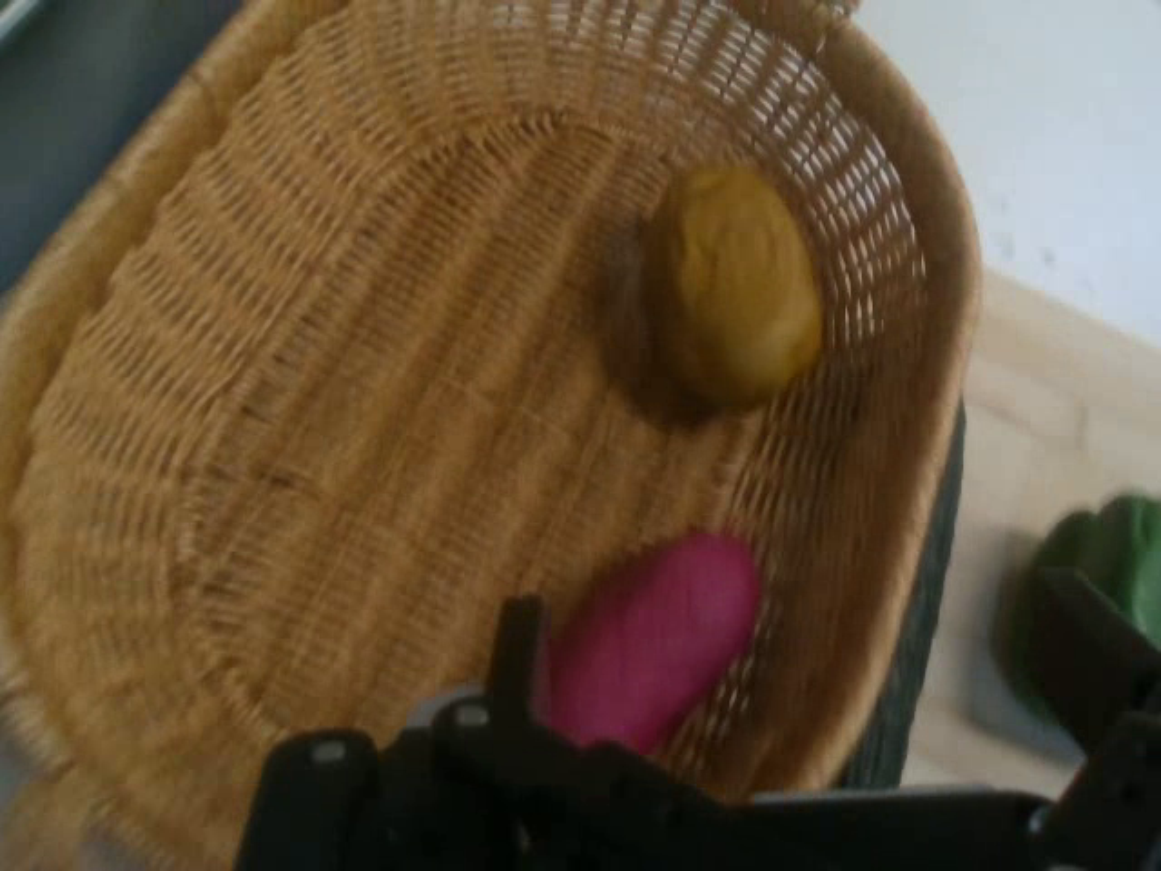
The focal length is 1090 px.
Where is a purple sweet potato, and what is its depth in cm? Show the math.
Pixel: (655, 636)
Opposite edges: (594, 590), (708, 690)
Size in pixels = √((708 - 594)² + (690 - 590)²) = 152 px
Actual size ≈ 4.8 cm
Depth = focal length × actual size / size in pixels = 1090 × 4.8 / 152 = 34.4 cm
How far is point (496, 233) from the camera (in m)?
0.419
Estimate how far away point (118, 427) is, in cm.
33.7
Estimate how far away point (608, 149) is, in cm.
44.7
